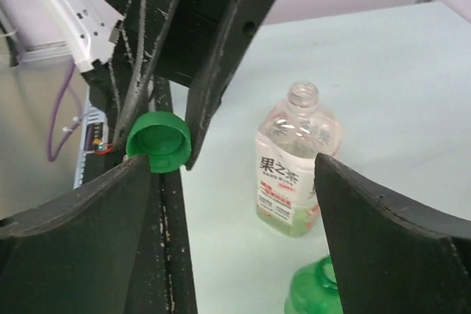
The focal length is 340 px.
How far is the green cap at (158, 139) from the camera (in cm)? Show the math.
Real span: about 3.1 cm
Edges: (134, 123), (187, 159)
Span in the image = sqrt((187 - 134)^2 + (159 - 123)^2) = 64 px
Distance from the camera = focal length * real span / span in the image = 340 * 3.1 / 64 = 16.5 cm
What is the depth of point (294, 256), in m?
0.426
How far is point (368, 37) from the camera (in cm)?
75.2
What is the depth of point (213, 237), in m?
0.451
